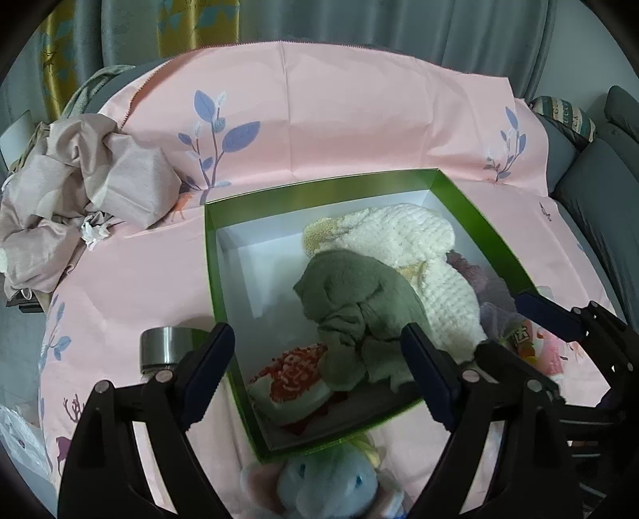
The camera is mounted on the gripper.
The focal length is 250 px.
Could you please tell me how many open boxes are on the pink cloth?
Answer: One box
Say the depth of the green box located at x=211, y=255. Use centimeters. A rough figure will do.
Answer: It's about 17 cm away.
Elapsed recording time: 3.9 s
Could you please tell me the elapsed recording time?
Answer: 3.9 s
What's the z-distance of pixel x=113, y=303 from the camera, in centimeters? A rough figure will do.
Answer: Estimated at 19 cm.
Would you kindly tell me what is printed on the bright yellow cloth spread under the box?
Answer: The cloth under the box is actually pink rather than yellow, and it is printed with blue leafy sprigs.
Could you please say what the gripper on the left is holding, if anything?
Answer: It doesn't appear to be holding anything
